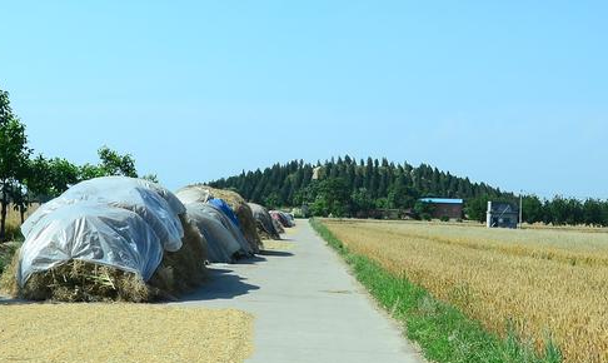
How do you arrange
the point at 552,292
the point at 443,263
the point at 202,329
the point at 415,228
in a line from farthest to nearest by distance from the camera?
the point at 415,228, the point at 443,263, the point at 552,292, the point at 202,329

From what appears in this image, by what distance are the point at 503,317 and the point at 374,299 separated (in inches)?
258

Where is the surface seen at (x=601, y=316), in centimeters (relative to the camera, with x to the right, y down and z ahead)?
(367, 166, 1048)

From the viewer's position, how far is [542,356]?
8349 mm

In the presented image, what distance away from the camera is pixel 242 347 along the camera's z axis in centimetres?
1073

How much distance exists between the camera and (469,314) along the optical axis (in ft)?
41.5

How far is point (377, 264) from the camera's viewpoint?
25.4m

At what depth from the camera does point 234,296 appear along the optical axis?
17642 millimetres

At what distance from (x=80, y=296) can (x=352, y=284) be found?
7878 mm

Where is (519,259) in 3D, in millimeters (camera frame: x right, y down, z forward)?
(7131, 2584, 27996)

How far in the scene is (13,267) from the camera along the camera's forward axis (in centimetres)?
1699

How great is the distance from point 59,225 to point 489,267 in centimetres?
1145

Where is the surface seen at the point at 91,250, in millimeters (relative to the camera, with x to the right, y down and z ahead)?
(-4040, 1323, 16180)

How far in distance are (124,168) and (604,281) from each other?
1422 inches

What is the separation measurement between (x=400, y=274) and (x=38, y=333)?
1077cm

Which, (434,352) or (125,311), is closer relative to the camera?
(434,352)

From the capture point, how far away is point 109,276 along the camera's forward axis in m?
15.9

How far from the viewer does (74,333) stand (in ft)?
37.3

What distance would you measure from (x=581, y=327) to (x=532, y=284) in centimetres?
714

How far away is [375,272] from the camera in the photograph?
22440mm

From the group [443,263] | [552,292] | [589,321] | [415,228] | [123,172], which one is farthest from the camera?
[415,228]

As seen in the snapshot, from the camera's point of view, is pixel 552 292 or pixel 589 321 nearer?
pixel 589 321

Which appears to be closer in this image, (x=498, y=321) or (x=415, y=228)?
(x=498, y=321)
